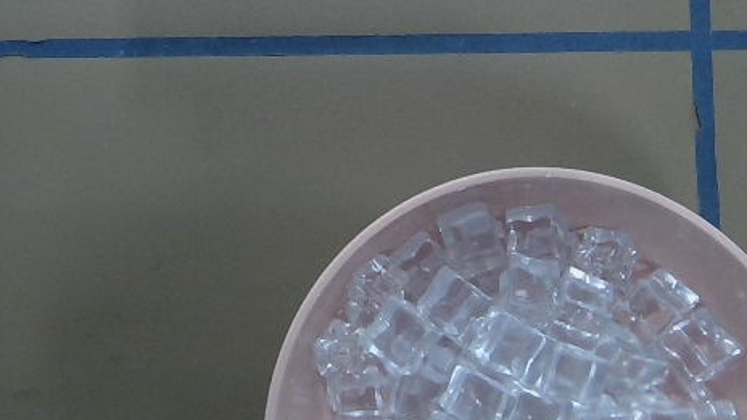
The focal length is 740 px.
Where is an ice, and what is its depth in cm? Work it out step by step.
Pixel: (697, 345)
Edge pixels: (677, 322), (723, 371)
Size in the image = √((723 - 677)² + (371 - 322)²) = 67 px
Physical size ≈ 2.6 cm
Depth = focal length × physical size / size in the image = 740 × 2.6 / 67 = 28.7 cm
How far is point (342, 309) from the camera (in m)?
0.318
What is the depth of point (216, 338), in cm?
36.6
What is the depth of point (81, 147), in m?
0.376
